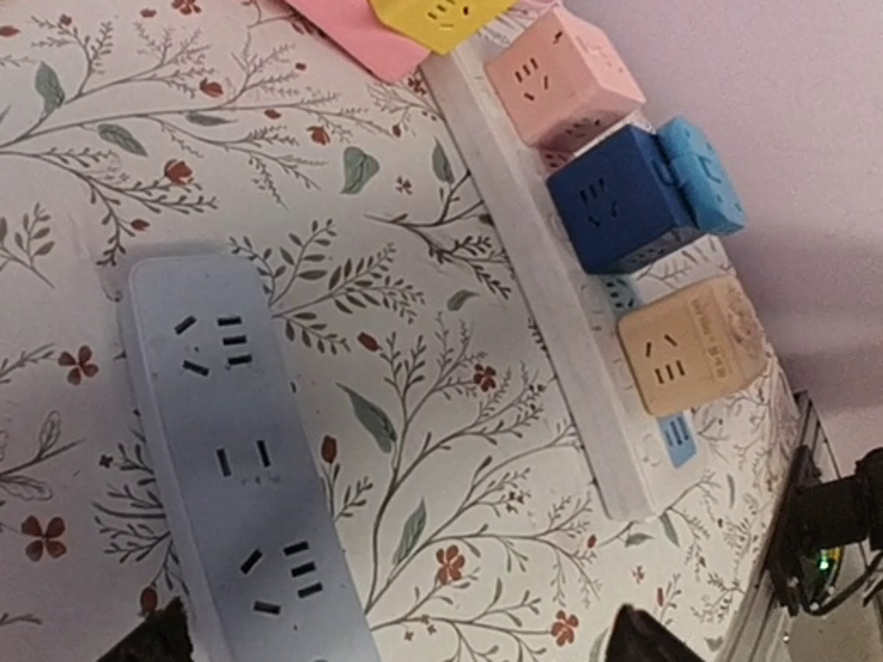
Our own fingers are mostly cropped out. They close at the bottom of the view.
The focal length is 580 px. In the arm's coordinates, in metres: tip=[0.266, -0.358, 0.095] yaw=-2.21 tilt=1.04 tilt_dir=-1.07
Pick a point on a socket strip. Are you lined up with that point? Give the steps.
Socket strip: at (279, 618)
Going straight down, the gripper lands at: (261, 631)
Error right in the picture ≈ 0.005 m
Error up in the picture ≈ 0.004 m
Picture right, in the arm's axes = (cos(yaw), sin(yaw)) = (cos(-2.21), sin(-2.21)) = (-0.597, -0.803)
Picture up, in the arm's axes = (-sin(yaw), cos(yaw)) = (0.803, -0.597)
Move = error right × picture right + error up × picture up = 0.005 × (-0.597, -0.803) + 0.004 × (0.803, -0.597) = (0.000, -0.006) m
New position = tip + move = (0.266, -0.358) + (0.000, -0.006) = (0.266, -0.364) m
Length of the move = √(0.000² + (-0.006)²) = 0.006 m
Lined up (within 0.02 m)? 0.006 < 0.02, so yes
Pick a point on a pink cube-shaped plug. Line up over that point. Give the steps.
Pink cube-shaped plug: at (564, 84)
Going straight down, the gripper lands at: (261, 631)
Error right in the picture ≈ 0.118 m
Error up in the picture ≈ 0.255 m
Picture right, in the arm's axes = (cos(yaw), sin(yaw)) = (cos(-2.21), sin(-2.21)) = (-0.597, -0.803)
Picture up, in the arm's axes = (-sin(yaw), cos(yaw)) = (0.803, -0.597)
Move = error right × picture right + error up × picture up = 0.118 × (-0.597, -0.803) + 0.255 × (0.803, -0.597) = (0.134, -0.247) m
New position = tip + move = (0.266, -0.358) + (0.134, -0.247) = (0.400, -0.605) m
Length of the move = √(0.134² + (-0.247)²) = 0.281 m
Lined up before moving (within 0.02 m)? 0.281 ≥ 0.02, so no
